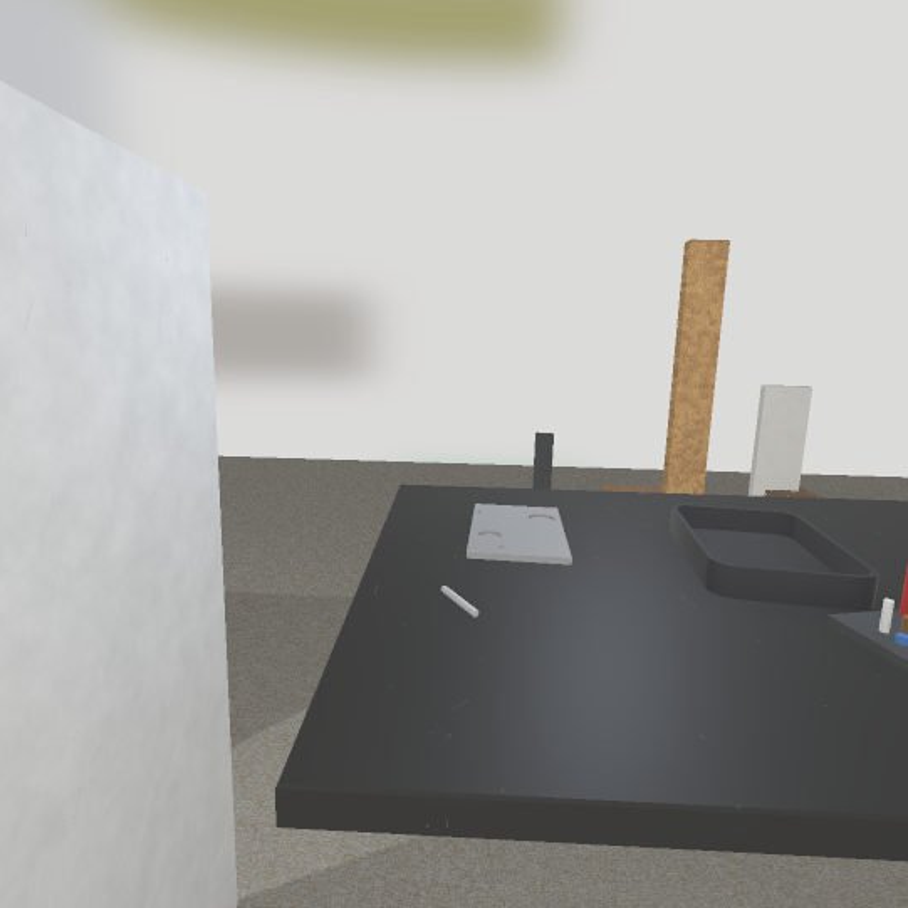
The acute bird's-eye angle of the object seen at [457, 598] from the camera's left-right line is 60°.
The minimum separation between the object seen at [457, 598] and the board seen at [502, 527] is 4 inches.
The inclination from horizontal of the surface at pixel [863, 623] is 1°.
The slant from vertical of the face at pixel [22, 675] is 0°.
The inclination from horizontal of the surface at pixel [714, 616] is 0°.
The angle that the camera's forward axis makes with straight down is 78°.
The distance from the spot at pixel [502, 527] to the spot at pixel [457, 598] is 9 inches.
